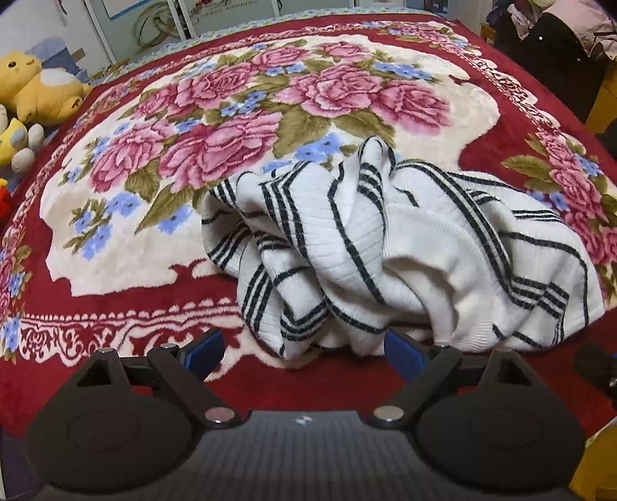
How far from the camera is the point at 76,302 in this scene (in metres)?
0.358

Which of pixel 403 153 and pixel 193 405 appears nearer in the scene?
pixel 193 405

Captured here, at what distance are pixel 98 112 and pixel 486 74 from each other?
1.305 metres

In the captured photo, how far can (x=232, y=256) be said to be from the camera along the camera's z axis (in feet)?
1.057

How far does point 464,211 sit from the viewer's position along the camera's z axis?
0.218m

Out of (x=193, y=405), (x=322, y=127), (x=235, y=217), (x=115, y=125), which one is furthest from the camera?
(x=115, y=125)

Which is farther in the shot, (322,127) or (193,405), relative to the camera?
(322,127)

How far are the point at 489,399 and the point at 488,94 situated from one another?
0.706m

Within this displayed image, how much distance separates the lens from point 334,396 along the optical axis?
0.252 m

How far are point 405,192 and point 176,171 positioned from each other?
407 millimetres

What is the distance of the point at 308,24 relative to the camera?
857mm

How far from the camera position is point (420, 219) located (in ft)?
0.715

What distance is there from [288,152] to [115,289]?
34.1 cm

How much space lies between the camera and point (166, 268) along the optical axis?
0.356 m

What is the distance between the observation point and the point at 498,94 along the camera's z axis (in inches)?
18.76

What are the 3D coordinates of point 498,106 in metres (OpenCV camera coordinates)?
(0.425, -0.338, 0.449)

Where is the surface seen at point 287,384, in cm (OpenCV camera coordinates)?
(-1.6, 12.1, 26.4)

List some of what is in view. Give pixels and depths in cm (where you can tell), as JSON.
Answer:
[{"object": "red floral blanket", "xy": [116, 301], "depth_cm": 34.5}, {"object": "yellow plush toy", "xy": [35, 85]}]
